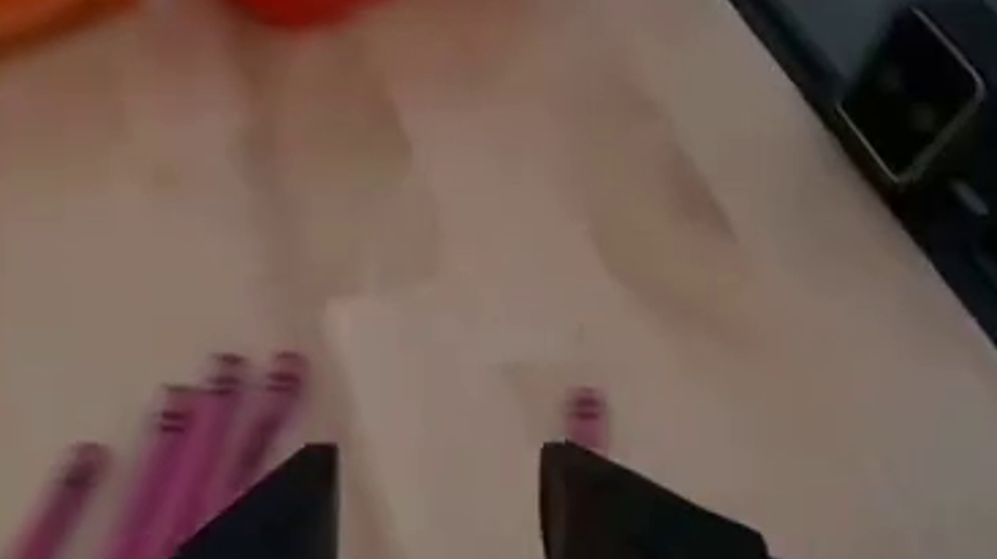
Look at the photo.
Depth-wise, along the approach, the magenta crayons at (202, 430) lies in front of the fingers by twelve centimetres.
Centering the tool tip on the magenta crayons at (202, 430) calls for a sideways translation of six centimetres to the left.
